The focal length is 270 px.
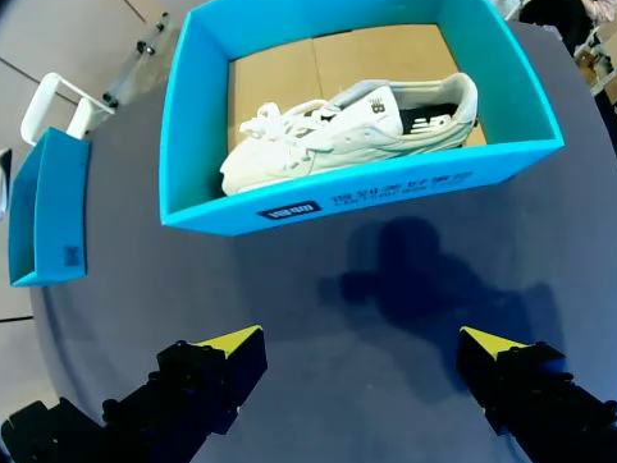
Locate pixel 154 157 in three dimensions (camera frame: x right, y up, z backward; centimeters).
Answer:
(-27.5, 12.4, -40.3)

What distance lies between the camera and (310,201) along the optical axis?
243 millimetres

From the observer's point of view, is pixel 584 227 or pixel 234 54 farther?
pixel 234 54

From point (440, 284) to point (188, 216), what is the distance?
282 mm

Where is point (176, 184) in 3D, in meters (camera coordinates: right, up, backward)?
(-0.131, 0.044, -0.238)

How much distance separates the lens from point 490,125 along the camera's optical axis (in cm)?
26.6

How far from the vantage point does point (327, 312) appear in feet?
1.05

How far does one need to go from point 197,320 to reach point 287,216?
8.41 inches

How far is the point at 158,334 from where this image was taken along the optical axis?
0.38 meters

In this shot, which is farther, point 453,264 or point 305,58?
point 305,58

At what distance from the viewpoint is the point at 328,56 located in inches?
13.60

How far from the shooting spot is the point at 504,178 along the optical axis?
26.0cm

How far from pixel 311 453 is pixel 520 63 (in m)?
0.57

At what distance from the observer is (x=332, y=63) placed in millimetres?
343

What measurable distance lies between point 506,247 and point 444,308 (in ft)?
0.38

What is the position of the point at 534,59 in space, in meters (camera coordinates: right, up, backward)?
(0.377, 0.318, -0.275)

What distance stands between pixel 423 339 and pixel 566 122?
42.1cm

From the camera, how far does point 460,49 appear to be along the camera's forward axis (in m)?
0.28

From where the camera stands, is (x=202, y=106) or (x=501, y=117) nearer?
(x=501, y=117)

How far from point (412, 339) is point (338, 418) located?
15.5 centimetres

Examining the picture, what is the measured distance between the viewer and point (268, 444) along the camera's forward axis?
0.32 metres
